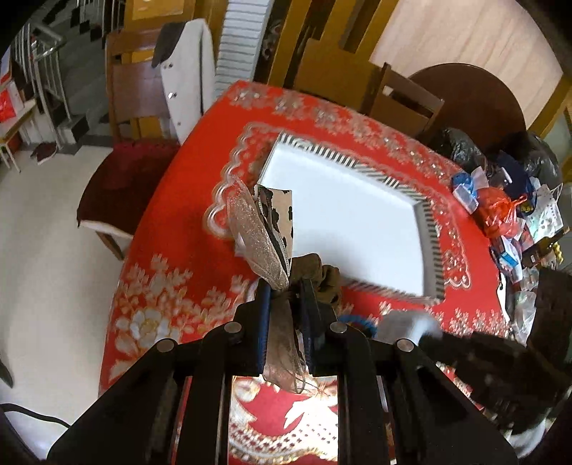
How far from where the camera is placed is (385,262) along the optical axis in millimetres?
320

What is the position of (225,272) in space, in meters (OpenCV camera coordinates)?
(-0.068, 0.046, 0.253)

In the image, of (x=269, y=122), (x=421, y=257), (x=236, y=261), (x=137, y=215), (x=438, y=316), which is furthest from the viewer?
(x=137, y=215)

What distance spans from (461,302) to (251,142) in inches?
20.92

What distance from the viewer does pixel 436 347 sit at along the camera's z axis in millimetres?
116

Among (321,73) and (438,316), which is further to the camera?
(321,73)

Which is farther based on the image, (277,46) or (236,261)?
(277,46)

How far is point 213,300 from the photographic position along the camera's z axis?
23.3cm

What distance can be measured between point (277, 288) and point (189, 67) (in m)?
0.82

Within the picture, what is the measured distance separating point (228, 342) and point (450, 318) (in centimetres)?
42.3

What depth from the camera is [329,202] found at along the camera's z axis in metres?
0.35

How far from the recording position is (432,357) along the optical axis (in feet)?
0.37

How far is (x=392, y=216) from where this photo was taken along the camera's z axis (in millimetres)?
376

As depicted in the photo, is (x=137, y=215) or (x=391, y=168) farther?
(x=137, y=215)

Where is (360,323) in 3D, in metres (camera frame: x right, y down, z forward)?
(0.099, 0.114, 0.254)

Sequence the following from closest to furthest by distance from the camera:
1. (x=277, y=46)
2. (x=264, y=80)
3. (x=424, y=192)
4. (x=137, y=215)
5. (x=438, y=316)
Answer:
1. (x=438, y=316)
2. (x=424, y=192)
3. (x=137, y=215)
4. (x=277, y=46)
5. (x=264, y=80)

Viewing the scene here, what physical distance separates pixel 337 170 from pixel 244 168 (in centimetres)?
17.2

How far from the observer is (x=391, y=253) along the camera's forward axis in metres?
0.33

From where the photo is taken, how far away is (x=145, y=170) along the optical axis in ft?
2.17

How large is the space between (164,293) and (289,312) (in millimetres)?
174

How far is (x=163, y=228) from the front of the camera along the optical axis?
25.8 cm

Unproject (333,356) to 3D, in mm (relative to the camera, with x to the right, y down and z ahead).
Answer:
(18, 45, 70)

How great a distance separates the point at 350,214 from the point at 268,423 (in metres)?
0.32
